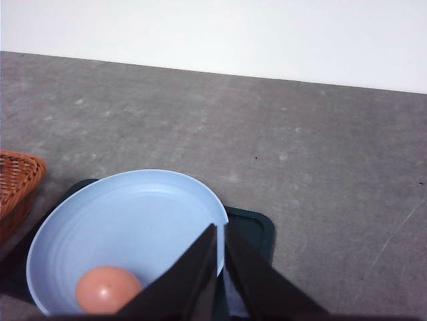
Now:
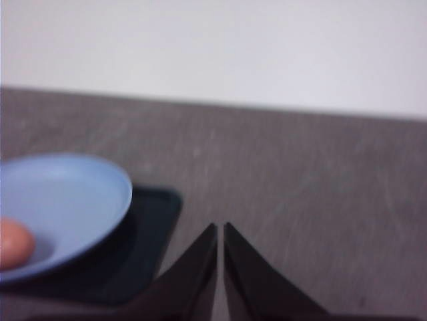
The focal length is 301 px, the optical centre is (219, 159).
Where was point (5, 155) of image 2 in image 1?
[98, 157]
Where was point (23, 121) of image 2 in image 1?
[107, 108]
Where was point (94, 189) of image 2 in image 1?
[187, 212]
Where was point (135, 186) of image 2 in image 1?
[224, 204]
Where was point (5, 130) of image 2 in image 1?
[92, 121]
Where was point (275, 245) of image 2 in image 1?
[382, 303]
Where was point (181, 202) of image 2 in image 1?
[275, 234]
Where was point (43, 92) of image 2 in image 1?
[120, 66]
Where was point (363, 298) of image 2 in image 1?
out of view
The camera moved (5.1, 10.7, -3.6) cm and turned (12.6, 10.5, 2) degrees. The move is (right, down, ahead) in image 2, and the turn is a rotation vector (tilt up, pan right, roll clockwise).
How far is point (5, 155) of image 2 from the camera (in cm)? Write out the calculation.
In image 1: (98, 157)
Lens distortion: small
Corrected for the turn = (98, 157) rotated by (-12.6, -10.5, -2) degrees = (25, 233)
Disparity in y = 233 - 155 = 78 px
Pixels from centre = 233 - 159 = 74 px
Depth = (focal length × move down - pixels from centre × move ahead) / disparity = (301 × 10.7 - 74 × (-3.6)) / 78 = (3220.7 - (-266.4)) / 78 = 3487.1 / 78 = 44.7 cm
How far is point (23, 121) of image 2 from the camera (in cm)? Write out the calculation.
In image 1: (107, 108)
Lens distortion: small
Corrected for the turn = (107, 108) rotated by (-12.6, -10.5, -2) degrees = (40, 179)
Disparity in y = 179 - 121 = 58 px
Pixels from centre = 179 - 159 = 20 px
Depth = (focal length × move down - pixels from centre × move ahead) / disparity = (301 × 10.7 - 20 × (-3.6)) / 58 = (3220.7 - (-72)) / 58 = 3292.7 / 58 = 56.8 cm
